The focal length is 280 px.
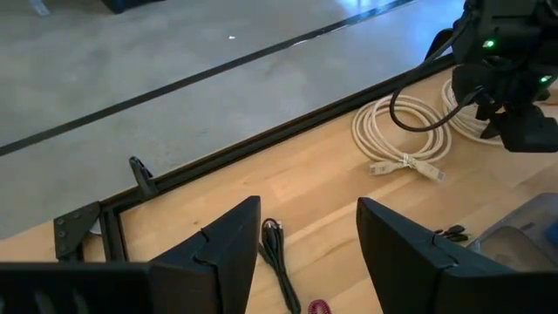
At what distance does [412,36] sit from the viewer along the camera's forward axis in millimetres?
1980

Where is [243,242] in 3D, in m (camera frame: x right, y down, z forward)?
(-0.010, 0.023, 0.078)

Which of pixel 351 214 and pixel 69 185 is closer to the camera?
pixel 351 214

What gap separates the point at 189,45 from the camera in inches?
78.75

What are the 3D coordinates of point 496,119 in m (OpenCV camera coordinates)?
(0.300, -0.056, 0.390)

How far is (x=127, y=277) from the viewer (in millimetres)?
35

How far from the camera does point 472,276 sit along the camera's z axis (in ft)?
0.167

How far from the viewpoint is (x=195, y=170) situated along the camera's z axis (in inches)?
17.28

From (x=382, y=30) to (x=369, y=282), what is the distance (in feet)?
6.875

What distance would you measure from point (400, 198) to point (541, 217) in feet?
0.550

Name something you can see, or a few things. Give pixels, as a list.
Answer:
- thin black cable [278,256]

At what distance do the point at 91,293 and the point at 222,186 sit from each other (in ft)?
1.319

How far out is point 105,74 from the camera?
186.1 centimetres

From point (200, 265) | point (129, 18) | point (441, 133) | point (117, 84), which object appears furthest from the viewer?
point (129, 18)

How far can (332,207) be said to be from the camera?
409 millimetres

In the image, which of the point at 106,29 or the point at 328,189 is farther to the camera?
the point at 106,29

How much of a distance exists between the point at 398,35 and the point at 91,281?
2.315 meters

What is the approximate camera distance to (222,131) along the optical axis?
156.3 cm
